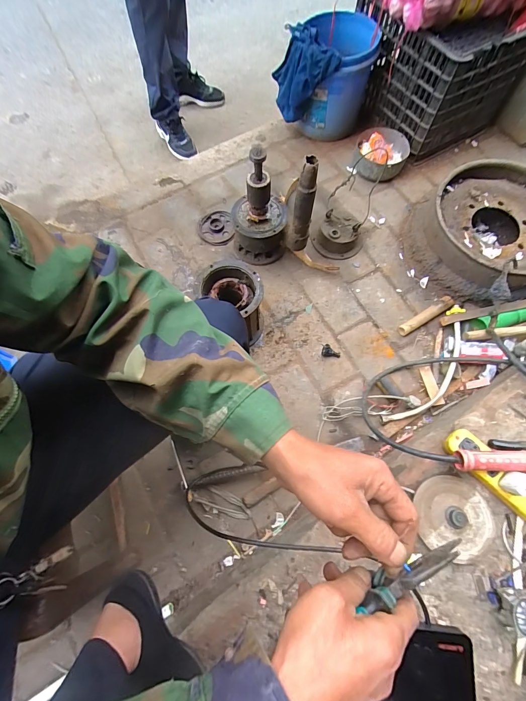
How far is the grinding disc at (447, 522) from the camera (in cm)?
59.8
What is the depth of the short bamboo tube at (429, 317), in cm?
92.1
